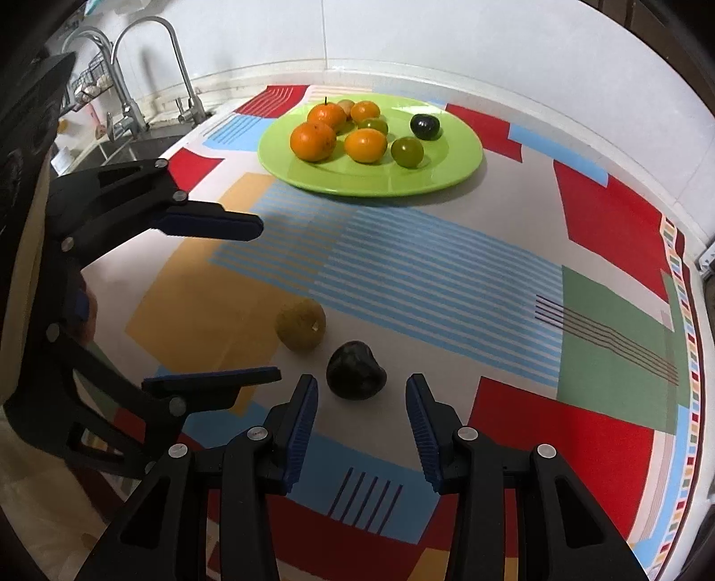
Depth to the spot at x=470, y=471, please. Give it in inches.
=> It's roughly 2.4 inches from the lens.
I'd like to know which is nearer the camera: the dark plum seen at x=355, y=370 or the green plate seen at x=452, y=157.
=> Closer: the dark plum
So how far away from us is the spot at x=354, y=504 in this picture? Give it in inches.
=> 4.4 inches, roughly.
What's the camera depth reading for the yellow-brown fruit seen at x=300, y=324? Give it in inches.
=> Roughly 5.2 inches from the viewpoint.
Is the spot at x=431, y=144 more in the foreground than the spot at x=425, y=334?
=> no
Compute the depth of the spot at x=372, y=406 in camera coordinates. Give it in inches.
=> The spot at x=372, y=406 sits about 5.3 inches away.
What distance separates the dark plum seen at x=355, y=370 from the yellow-brown fruit seen at x=300, y=324? Give it in inches.
=> Around 1.4 inches.
